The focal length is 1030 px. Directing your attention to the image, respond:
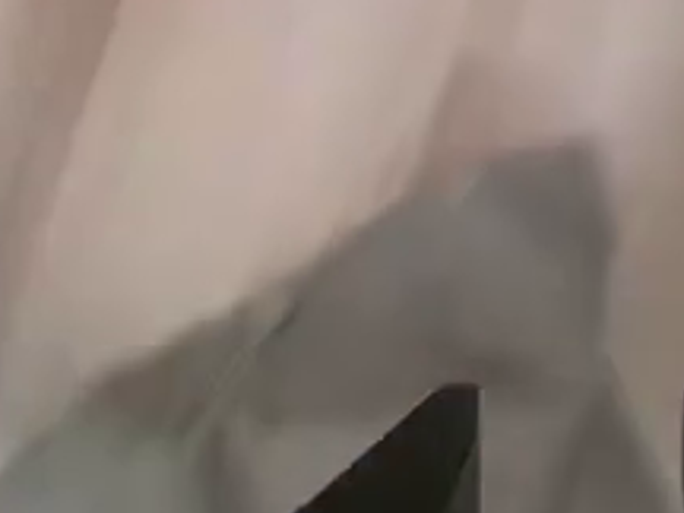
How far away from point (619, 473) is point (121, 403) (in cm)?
14.9

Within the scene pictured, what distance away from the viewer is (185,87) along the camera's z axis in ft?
1.140

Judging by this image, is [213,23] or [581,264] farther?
[213,23]

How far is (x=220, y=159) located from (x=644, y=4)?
5.93 inches

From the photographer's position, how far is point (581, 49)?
33.6cm

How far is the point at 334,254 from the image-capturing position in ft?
1.100

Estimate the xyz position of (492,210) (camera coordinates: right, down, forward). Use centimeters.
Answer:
(4.4, -1.3, 29.5)

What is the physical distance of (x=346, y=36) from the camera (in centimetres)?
34.4

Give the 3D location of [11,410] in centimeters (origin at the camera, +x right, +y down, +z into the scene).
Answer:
(-10.4, 4.9, 34.6)

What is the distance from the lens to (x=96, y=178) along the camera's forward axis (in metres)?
0.348

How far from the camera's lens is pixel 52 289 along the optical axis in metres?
0.348

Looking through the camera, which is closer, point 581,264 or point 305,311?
point 581,264

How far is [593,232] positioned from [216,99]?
133 millimetres

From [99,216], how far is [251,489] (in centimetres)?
11.4

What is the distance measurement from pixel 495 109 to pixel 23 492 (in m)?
0.183

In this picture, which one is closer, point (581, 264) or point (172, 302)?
point (581, 264)

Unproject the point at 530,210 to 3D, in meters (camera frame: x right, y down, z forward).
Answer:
(0.055, -0.013, 0.291)

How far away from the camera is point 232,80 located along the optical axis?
13.63 inches

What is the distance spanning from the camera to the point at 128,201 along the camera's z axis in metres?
0.347

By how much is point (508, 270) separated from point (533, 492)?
0.201 feet

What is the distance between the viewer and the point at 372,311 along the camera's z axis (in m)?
0.312
